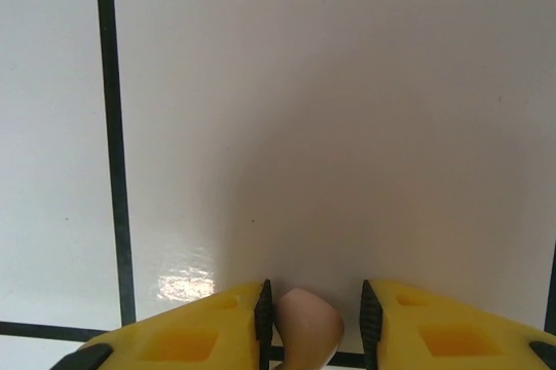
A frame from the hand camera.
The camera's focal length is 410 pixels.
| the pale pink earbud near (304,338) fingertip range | 0.8 centimetres. |
